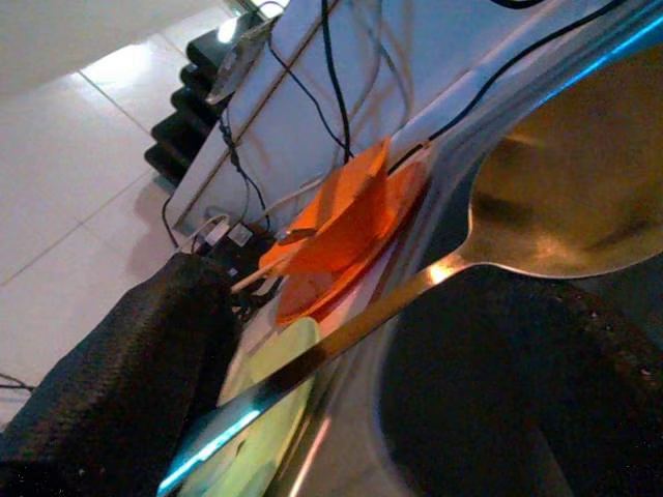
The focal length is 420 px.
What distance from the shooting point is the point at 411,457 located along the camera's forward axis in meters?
0.20

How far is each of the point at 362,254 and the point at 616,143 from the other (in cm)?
30.1

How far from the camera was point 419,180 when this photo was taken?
401 mm

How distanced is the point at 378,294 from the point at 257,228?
1.650 ft

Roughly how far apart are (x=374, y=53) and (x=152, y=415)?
50.1 centimetres

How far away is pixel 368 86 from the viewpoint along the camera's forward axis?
20.46 inches

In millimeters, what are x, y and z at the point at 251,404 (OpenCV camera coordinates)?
(-17, 33, 85)

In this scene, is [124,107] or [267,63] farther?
[124,107]

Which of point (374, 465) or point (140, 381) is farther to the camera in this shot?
point (374, 465)

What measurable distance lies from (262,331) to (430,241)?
28.4cm

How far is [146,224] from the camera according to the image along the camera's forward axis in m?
0.90

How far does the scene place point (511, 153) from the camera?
5.08 inches

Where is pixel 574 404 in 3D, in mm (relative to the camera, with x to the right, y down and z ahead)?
(42, 28, 70)

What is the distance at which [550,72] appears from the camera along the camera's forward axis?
36.6 centimetres

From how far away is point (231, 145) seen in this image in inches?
25.85

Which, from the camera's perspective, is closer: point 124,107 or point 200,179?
point 200,179

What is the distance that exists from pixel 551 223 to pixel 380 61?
1.407 feet

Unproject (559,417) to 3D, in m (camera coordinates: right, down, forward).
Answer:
(0.041, 0.031, 0.074)

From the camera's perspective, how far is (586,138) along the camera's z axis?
11.7cm

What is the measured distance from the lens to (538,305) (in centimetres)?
8.1

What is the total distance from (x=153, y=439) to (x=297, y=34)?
0.51 meters

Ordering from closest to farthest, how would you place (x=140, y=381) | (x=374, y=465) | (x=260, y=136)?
1. (x=140, y=381)
2. (x=374, y=465)
3. (x=260, y=136)

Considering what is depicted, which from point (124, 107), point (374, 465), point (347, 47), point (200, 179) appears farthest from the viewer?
point (124, 107)
